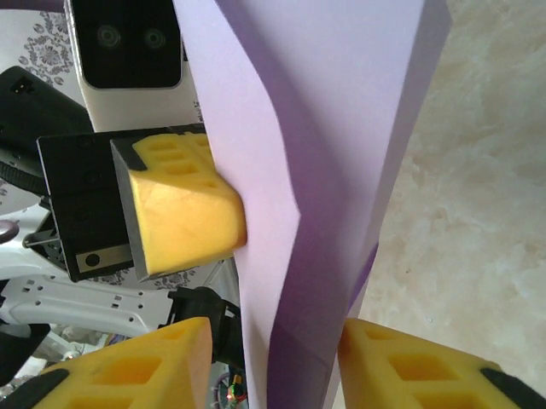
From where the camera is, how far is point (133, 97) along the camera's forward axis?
0.152 metres

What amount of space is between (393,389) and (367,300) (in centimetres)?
34.0

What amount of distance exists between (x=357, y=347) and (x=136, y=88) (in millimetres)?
140

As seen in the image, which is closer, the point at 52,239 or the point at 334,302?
the point at 334,302

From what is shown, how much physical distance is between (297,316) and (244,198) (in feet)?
0.112

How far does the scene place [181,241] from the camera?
0.322 ft

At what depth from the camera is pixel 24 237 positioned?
283 mm

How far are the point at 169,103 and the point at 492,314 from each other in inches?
11.18

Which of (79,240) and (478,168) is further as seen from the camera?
(478,168)

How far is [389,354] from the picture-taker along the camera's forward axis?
0.070 metres

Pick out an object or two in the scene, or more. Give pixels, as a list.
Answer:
- folded paper (333, 128)

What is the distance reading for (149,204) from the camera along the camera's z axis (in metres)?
0.099

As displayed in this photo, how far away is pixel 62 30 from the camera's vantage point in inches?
21.60

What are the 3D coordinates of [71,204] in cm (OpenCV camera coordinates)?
(-8.6, -0.1, 14.2)

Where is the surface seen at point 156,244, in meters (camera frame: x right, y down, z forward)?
(-0.035, 0.011, 0.100)

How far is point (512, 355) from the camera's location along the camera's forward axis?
0.243 m

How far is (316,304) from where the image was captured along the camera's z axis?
0.229 feet

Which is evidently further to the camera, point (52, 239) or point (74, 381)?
point (52, 239)
